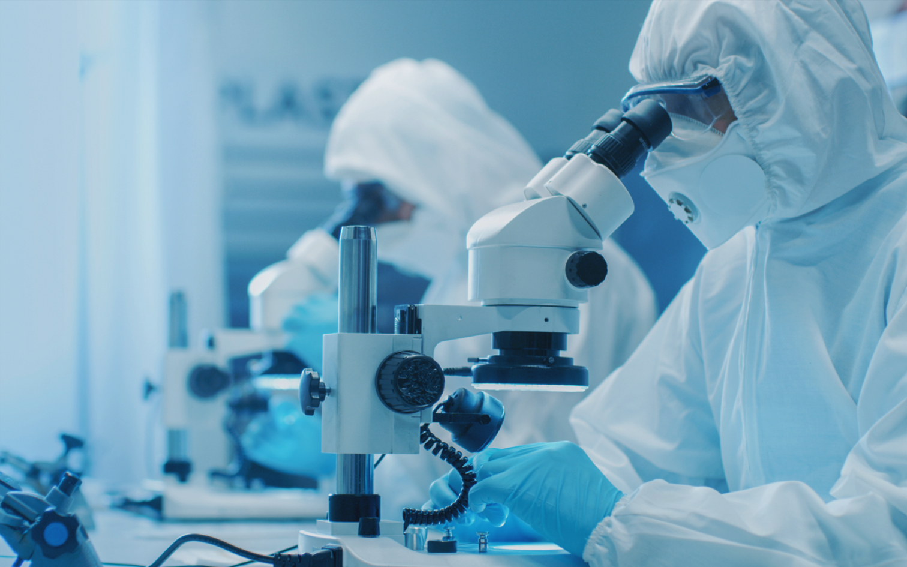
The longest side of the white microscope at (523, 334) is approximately 47.2 cm.
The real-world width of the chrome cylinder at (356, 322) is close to 2.9 cm.
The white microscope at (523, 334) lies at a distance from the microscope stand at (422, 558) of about 20.2 cm.
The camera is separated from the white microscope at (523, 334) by 98.0 cm.
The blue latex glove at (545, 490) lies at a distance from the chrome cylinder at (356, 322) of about 21.7 cm.
